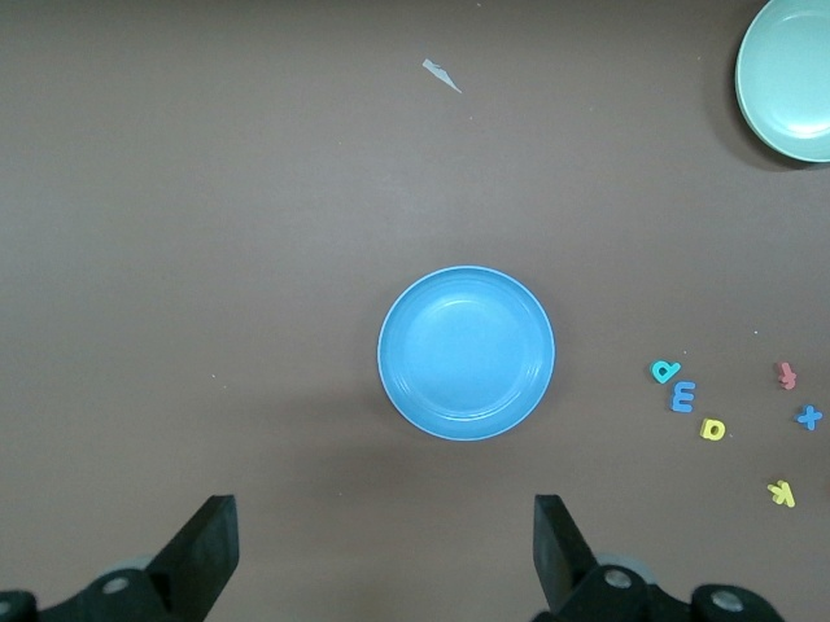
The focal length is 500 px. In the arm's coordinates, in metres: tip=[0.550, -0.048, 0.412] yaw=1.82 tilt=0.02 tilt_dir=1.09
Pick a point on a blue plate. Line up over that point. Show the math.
Blue plate: pixel (464, 346)
Spot straight below the gripper: (404, 334)
Offset right in the image ~ 0.068 m
Offset up in the image ~ -0.015 m
Image right, in the arm's axes = (cos(yaw), sin(yaw)) = (cos(1.82), sin(1.82)) = (-0.247, 0.969)
Image up, in the arm's axes = (-sin(yaw), cos(yaw)) = (-0.969, -0.247)
Move = offset right * image right + offset up * image up = 0.068 * (-0.247, 0.969) + (-0.015) * (-0.969, -0.247) = (-0.002, 0.070) m
Target = tip + move = (0.550, -0.048) + (-0.002, 0.070) = (0.548, 0.022) m
Distance to move = sqrt((-0.002)**2 + 0.070**2) = 0.070 m
Lined up before the move (within 0.02 m)? 0.070 >= 0.02, so no
